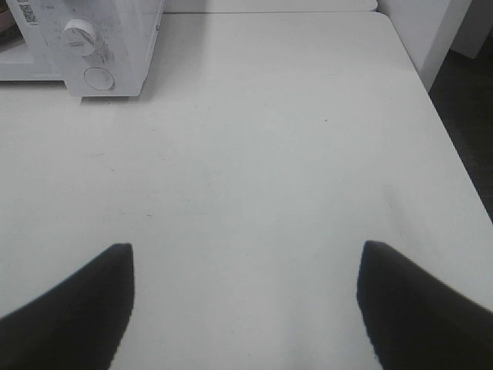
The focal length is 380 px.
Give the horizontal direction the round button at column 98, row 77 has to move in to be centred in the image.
right

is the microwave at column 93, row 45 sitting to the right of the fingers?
no

